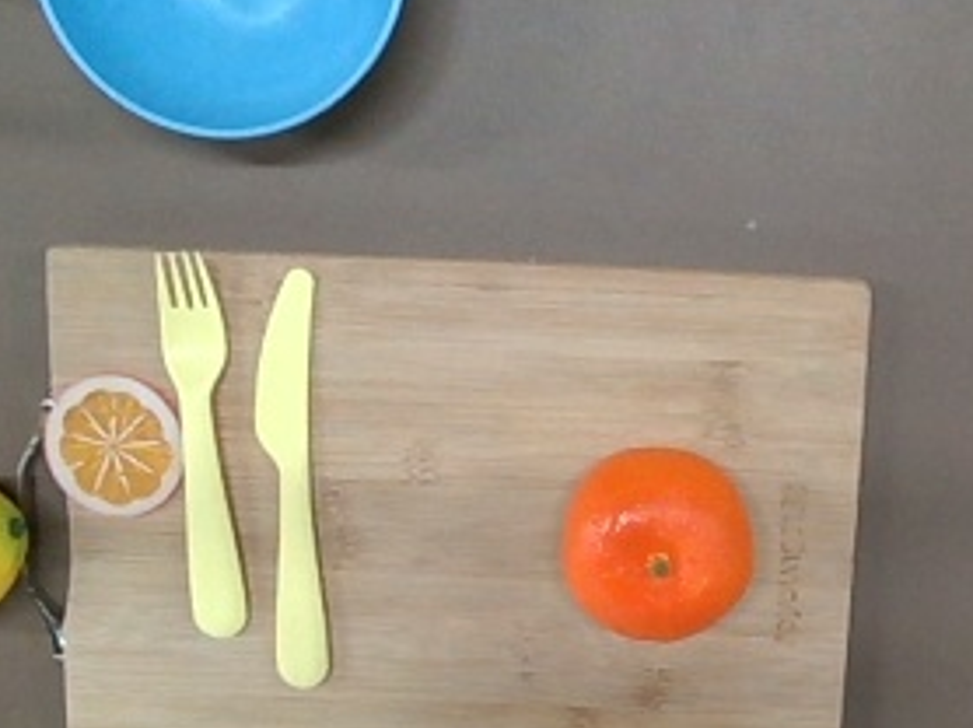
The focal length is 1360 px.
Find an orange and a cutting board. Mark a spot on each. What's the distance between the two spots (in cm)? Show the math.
Orange: at (656, 540), depth ≈ 49.9 cm
Cutting board: at (470, 383), depth ≈ 54.7 cm
Offset across the image ≈ 9.7 cm
Depth offset = 54.7 - 49.9 = 4.8 cm
Straight-line distance = √(offset across the image² + depth offset²) = √(9.7² + 4.8²) = 10.8 cm
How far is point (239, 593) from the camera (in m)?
0.559
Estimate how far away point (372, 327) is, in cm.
54.3
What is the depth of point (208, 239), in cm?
54.9
